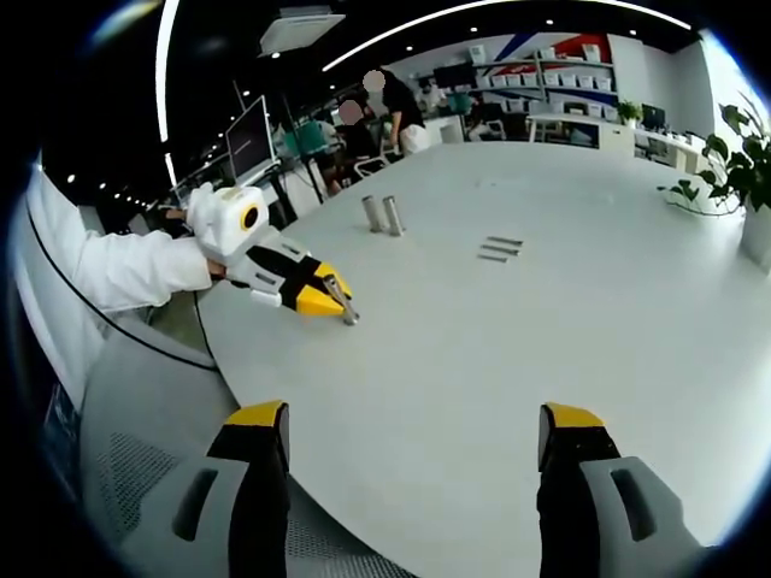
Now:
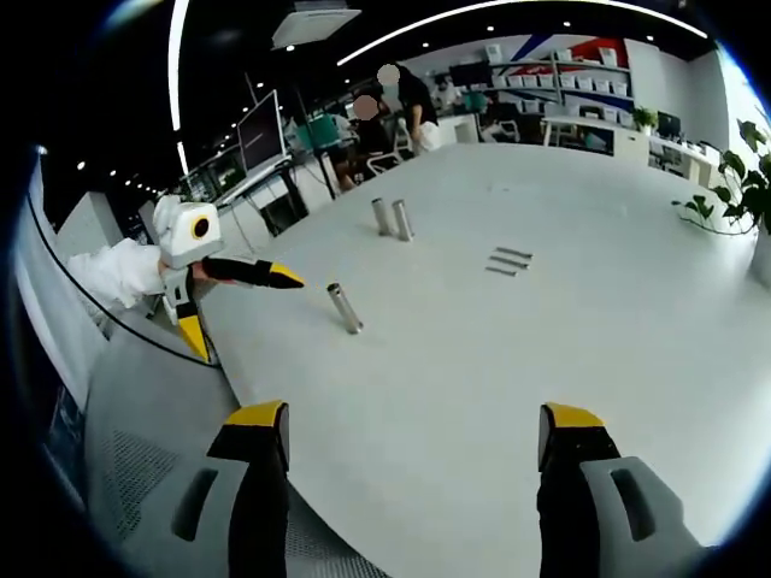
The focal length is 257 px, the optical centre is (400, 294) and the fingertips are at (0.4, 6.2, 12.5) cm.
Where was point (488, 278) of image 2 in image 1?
[480, 267]
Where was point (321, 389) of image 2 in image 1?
[320, 382]
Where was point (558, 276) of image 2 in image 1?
[548, 263]
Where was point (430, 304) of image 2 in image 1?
[424, 293]
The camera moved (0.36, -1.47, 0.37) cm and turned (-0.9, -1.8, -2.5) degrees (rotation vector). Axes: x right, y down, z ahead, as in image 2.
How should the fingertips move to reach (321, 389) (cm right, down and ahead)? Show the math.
Same point in image 1: (320, 382)
Lens distortion: too large to triangulate
Estimated depth ~ 22.7 cm
Right of the camera ~ -7.7 cm
Down from the camera ~ 9.1 cm
Offset = (right, down, depth) - fingertips = (-7.7, 9.1, 22.7) - (0.4, 6.2, 12.5) = (-8.1, 2.9, 10.2) cm
Between the fingers? no
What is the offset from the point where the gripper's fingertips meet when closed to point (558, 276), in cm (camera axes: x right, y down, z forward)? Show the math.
Same point in image 1: (548, 263)
Lens distortion: too large to triangulate
Estimated depth ~ 25.8 cm
Right of the camera ~ 18.4 cm
Down from the camera ~ -2.2 cm
Offset = (right, down, depth) - fingertips = (18.4, -2.2, 25.8) - (0.4, 6.2, 12.5) = (18.0, -8.4, 13.3) cm
Between the fingers? no
